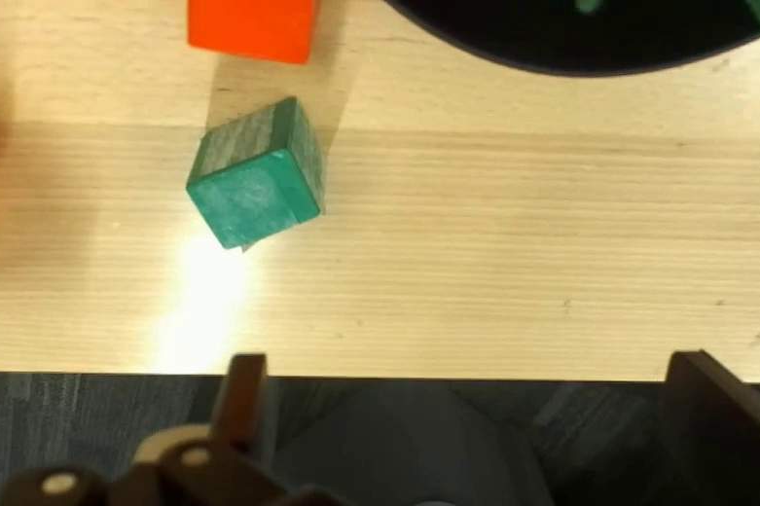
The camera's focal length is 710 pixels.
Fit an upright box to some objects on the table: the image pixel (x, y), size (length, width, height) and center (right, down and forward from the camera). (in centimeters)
1. green cube: [253, 177]; [3.8, 2.8, 4.4]; [-4.0, -3.0, 24.7] cm

